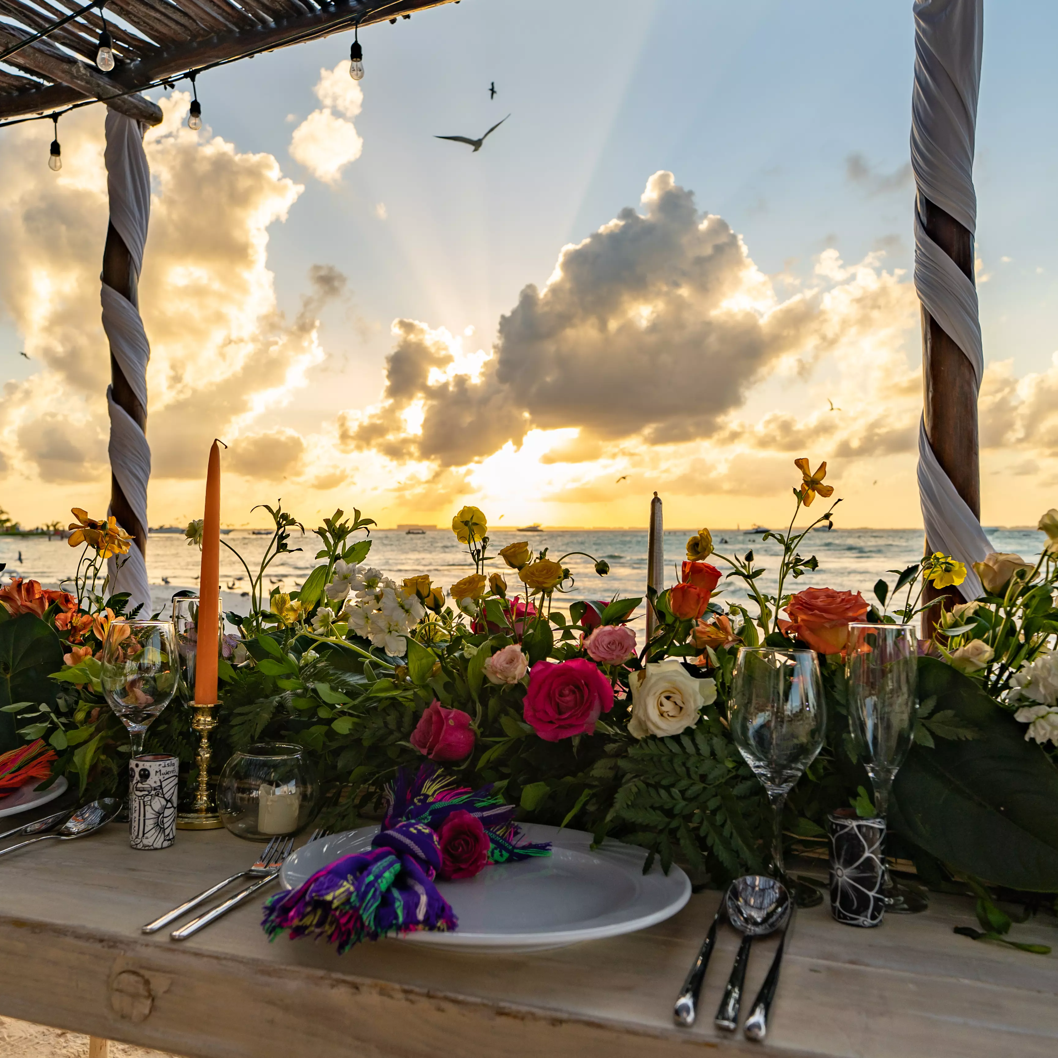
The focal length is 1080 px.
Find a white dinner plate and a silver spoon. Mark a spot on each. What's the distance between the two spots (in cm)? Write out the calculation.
White dinner plate: pixel (531, 893), depth ≈ 75.2 cm
Silver spoon: pixel (64, 833), depth ≈ 90.0 cm
Offset in the image plane ≈ 36.9 cm
Depth offset = 90.0 - 75.2 = 14.8 cm
Total distance = sqrt(offset in the image plane^2 + depth offset^2) = sqrt(36.9^2 + 14.8^2) = 39.8 cm
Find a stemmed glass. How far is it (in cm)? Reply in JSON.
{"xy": [885, 722], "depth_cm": 72.9}
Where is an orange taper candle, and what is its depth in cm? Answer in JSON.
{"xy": [209, 594], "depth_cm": 95.3}
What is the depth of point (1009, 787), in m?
0.740
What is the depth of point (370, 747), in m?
0.938
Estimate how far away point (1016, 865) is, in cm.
71.5
